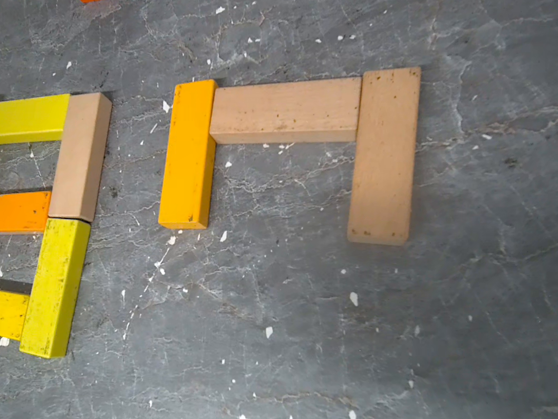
Query: The yellow block at pixel x=65, y=238 width?
[A] 20 mm
[B] 32 mm
[C] 13 mm
[D] 8 mm
Result: B
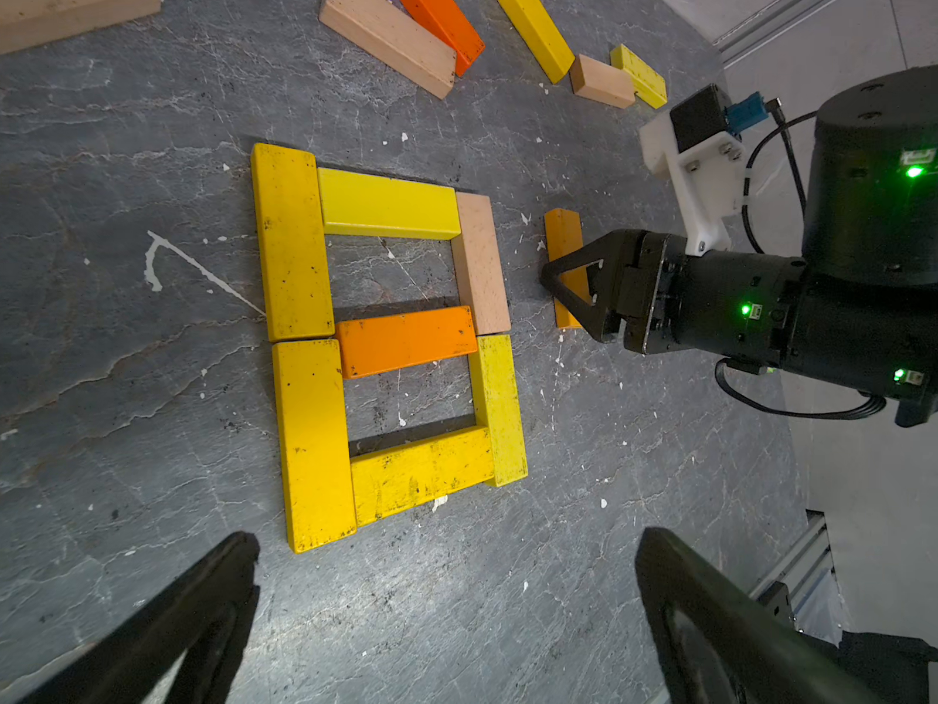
Query: The yellow-green bar at pixel x=378, y=206 width?
[A] 15 mm
[B] 32 mm
Result: B
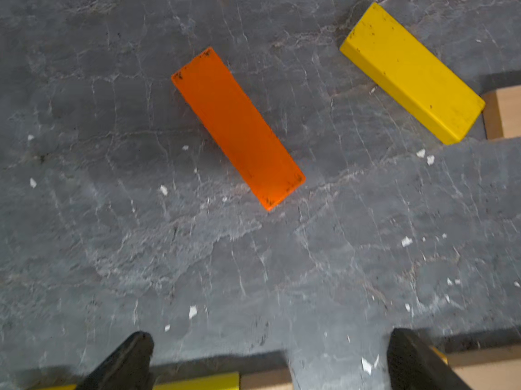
Query: The orange block width in mm?
Result: 28 mm
